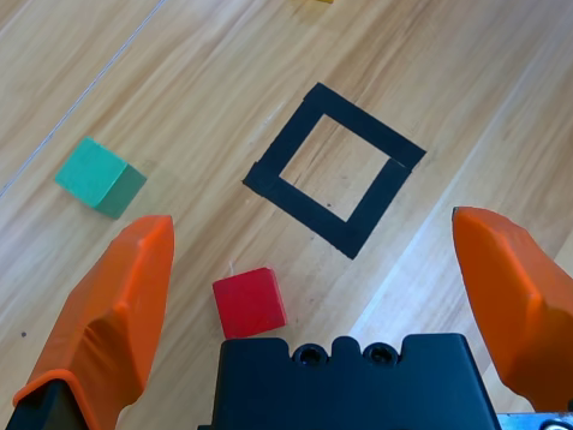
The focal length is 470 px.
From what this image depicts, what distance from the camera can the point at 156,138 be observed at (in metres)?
0.38

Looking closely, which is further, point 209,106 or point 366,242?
point 209,106

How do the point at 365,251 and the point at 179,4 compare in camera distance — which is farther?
the point at 179,4

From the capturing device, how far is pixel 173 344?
346mm

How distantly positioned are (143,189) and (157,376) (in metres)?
0.14

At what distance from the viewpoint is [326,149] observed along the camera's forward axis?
36.7 centimetres

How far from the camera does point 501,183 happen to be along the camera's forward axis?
1.166ft

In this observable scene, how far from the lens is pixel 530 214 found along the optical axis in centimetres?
35.0

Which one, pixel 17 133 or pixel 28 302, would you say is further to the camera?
pixel 17 133

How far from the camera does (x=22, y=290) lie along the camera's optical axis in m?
0.36

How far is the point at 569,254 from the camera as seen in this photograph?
343 millimetres

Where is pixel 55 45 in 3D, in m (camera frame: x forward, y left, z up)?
(0.398, 0.198, 0.146)

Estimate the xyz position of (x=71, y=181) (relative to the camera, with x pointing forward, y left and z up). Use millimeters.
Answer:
(331, 151, 23)

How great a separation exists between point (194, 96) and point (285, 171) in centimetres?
9.8

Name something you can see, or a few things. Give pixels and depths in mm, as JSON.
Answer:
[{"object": "green cube", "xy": [96, 175], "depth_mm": 330}]

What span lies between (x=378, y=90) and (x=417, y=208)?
0.326ft

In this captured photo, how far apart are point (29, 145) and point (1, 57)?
0.09 metres

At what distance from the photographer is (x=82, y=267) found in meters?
0.36
